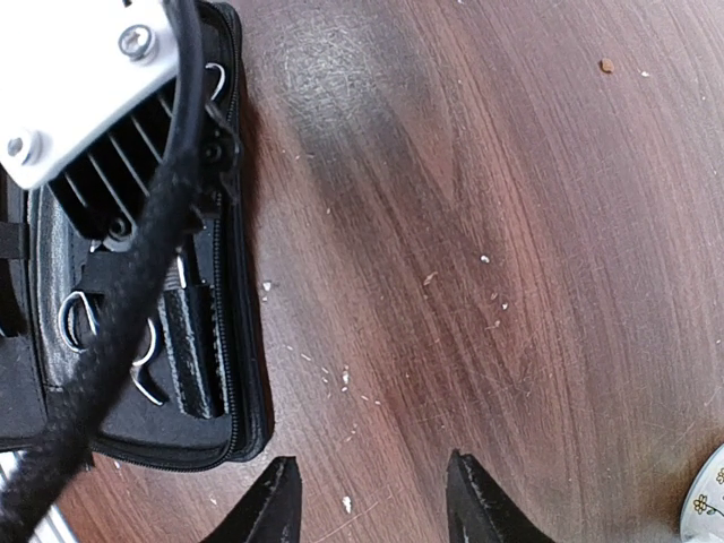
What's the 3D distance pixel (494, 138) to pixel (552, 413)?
12.7 cm
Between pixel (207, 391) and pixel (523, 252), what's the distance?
14.4 cm
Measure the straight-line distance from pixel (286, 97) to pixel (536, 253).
12.9 cm
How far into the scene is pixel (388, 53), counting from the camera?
15.7 cm
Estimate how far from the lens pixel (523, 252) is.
15.5 cm
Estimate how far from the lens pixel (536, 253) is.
15.6 cm
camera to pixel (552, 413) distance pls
15.4 cm
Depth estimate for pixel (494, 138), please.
15.6 cm
